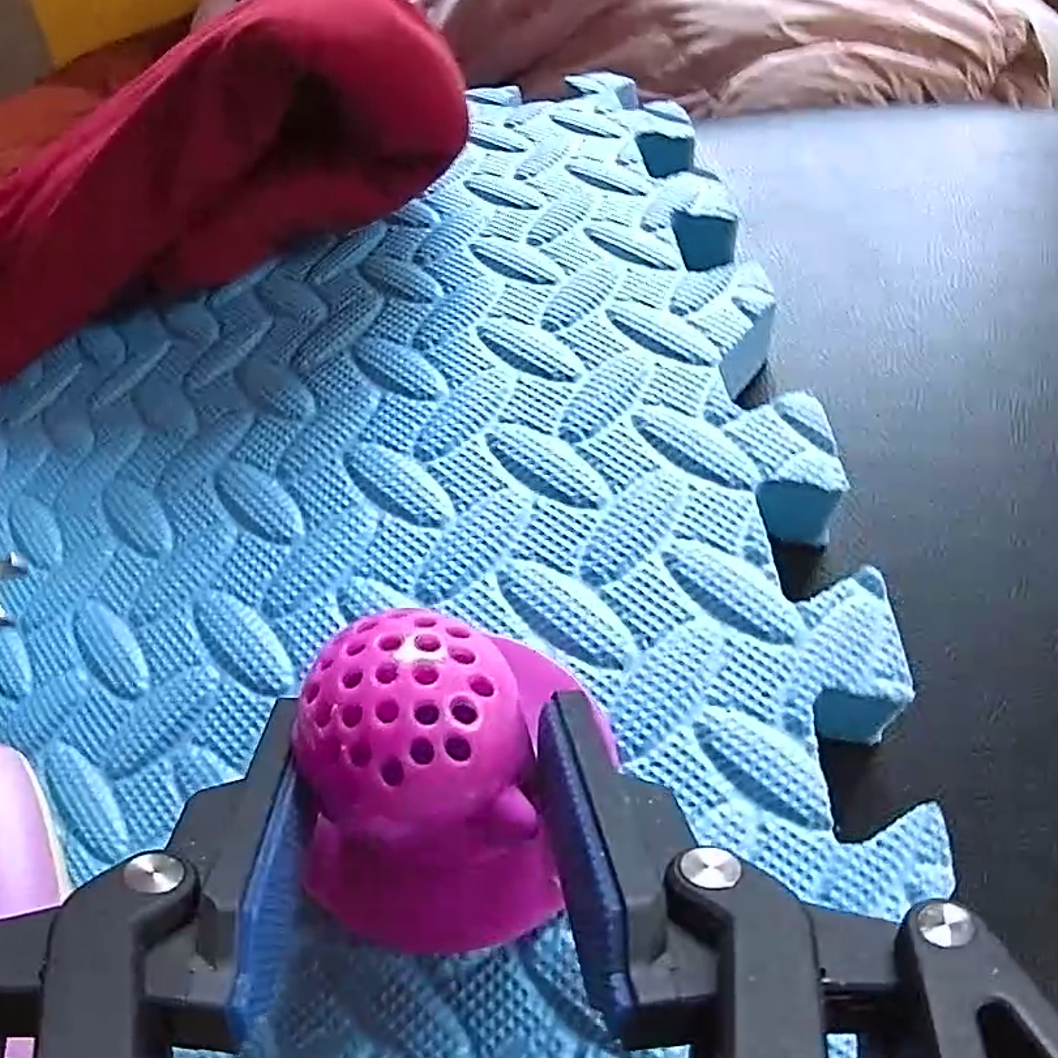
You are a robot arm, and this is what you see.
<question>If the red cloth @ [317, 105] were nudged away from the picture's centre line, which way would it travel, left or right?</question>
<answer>left</answer>
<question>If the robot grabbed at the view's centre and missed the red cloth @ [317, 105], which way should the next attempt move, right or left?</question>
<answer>left</answer>
